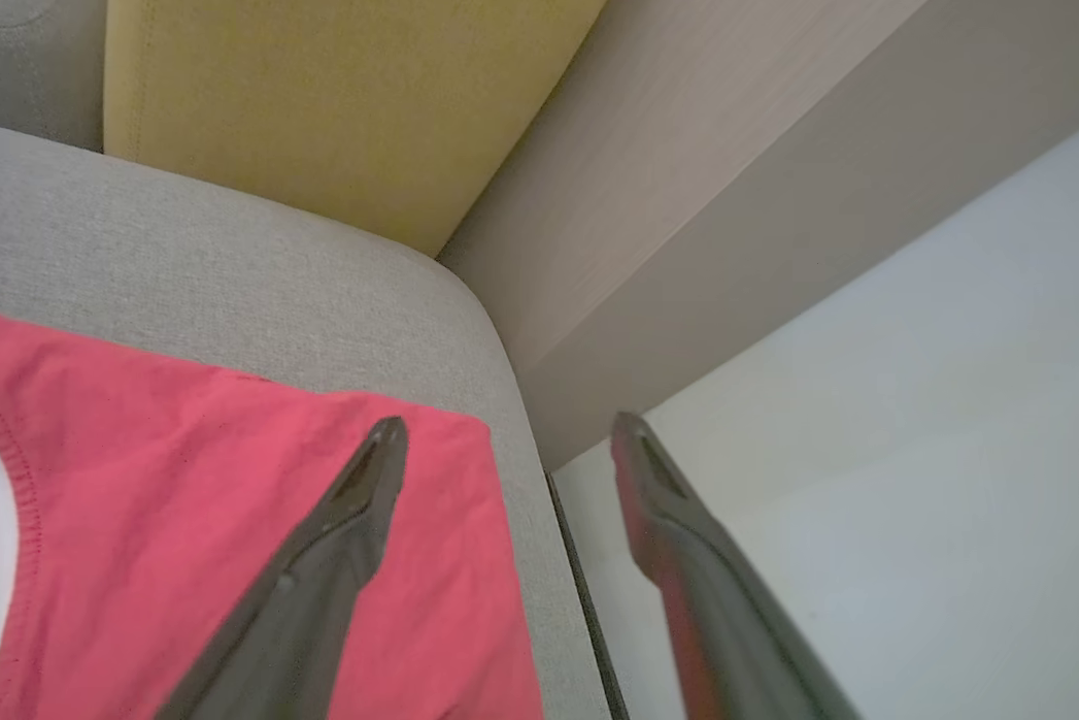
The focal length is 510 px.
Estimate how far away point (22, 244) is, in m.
0.232
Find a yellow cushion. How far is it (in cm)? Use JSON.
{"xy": [332, 94], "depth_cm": 35.2}
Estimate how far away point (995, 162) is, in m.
0.347
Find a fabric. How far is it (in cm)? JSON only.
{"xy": [7, 223], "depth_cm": 23.5}
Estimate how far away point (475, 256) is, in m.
0.531
